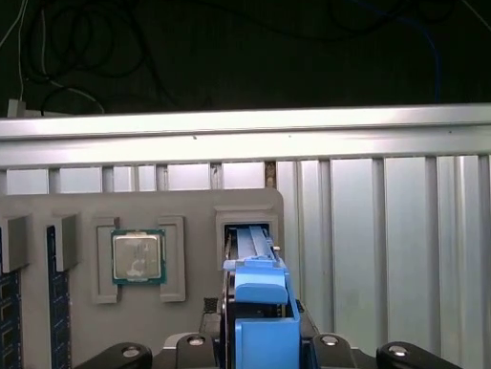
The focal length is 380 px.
breadth of the processor chip at x=137, y=249 - 3.4cm
the processor chip at x=137, y=249 distance to camera - 25.9cm
